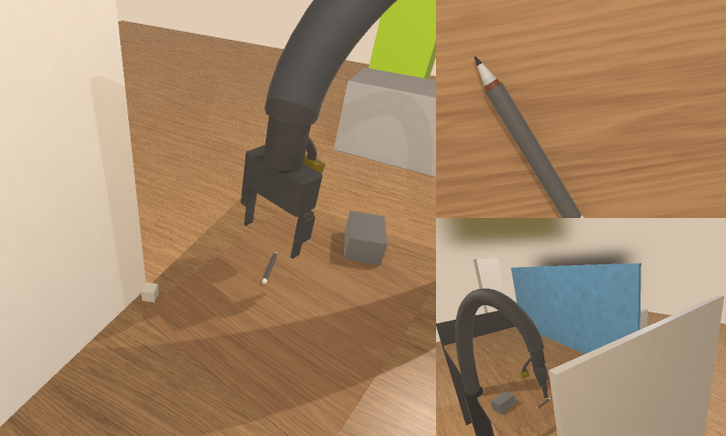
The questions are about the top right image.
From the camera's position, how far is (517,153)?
173mm

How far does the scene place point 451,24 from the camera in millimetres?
159

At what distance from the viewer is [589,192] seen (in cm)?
18.1

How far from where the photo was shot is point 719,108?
17.8cm

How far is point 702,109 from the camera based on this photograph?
0.583 feet

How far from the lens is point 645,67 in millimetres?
171

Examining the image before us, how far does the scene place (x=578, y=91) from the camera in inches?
6.71

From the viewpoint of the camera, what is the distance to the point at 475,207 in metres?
0.177
